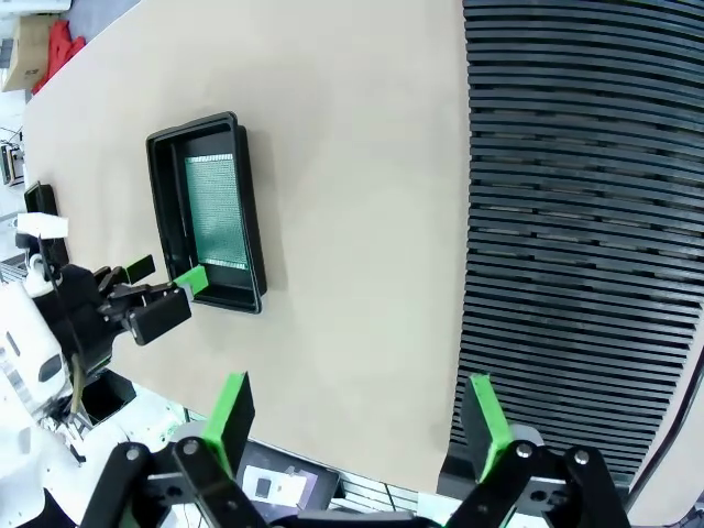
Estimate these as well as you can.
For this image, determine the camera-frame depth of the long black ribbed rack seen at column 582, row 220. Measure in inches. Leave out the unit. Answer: 8.7
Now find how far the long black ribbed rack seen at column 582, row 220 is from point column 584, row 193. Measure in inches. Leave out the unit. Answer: 0.7
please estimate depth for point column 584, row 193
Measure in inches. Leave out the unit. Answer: 8.4
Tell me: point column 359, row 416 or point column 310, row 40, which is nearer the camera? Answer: point column 310, row 40
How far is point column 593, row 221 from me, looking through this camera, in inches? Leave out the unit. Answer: 8.5
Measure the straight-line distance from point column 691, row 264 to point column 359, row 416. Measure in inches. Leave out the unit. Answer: 13.3
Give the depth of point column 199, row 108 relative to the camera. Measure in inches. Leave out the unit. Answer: 14.3
